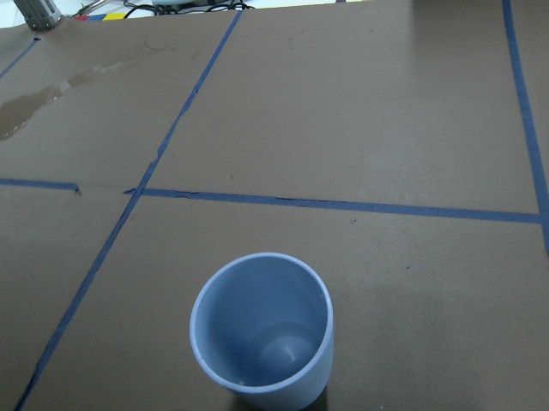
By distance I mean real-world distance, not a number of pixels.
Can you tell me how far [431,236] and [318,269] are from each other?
0.328 ft

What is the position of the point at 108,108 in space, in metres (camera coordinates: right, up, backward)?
(-0.235, 0.135, -0.559)

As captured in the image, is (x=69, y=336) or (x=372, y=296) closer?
(x=372, y=296)

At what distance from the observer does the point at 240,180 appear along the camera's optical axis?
42.4cm

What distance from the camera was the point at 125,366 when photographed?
12.47 inches

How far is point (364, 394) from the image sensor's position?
0.896 feet

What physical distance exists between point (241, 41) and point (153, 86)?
5.99 inches

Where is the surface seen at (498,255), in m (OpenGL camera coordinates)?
(0.179, -0.041, -0.318)

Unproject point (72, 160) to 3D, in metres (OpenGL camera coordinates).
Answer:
(-0.255, 0.055, -0.499)

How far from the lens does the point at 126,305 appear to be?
0.35m

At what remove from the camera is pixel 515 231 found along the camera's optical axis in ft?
1.08

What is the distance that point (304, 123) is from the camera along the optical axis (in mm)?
462

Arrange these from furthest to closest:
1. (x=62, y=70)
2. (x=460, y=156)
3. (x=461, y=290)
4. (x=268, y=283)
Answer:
(x=62, y=70), (x=460, y=156), (x=461, y=290), (x=268, y=283)

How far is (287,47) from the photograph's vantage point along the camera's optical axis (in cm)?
57.3

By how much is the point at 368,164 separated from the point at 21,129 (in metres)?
0.49

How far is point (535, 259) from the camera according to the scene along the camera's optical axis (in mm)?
310

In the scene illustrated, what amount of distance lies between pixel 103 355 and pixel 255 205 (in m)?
0.19

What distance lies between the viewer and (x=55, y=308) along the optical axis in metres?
0.36

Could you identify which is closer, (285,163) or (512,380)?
(512,380)

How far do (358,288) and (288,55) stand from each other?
0.37 meters

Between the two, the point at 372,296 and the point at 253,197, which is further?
the point at 253,197

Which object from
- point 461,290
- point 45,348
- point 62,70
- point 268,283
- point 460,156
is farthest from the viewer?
point 62,70

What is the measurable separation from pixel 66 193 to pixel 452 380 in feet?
1.42
